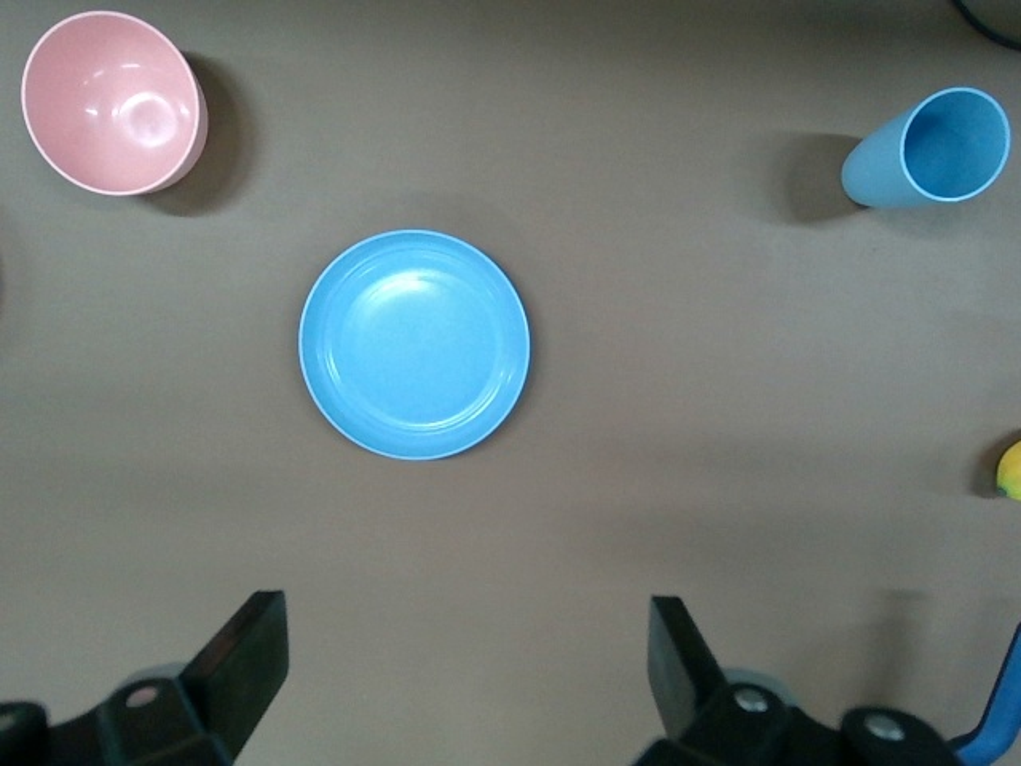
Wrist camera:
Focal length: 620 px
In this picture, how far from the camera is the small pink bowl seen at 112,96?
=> 50.7 centimeters from the camera.
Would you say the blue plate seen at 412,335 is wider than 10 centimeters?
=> Yes.
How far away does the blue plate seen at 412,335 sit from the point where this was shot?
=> Maybe 54.4 centimeters.
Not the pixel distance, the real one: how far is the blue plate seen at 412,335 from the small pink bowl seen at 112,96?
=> I'd say 31.5 centimeters.
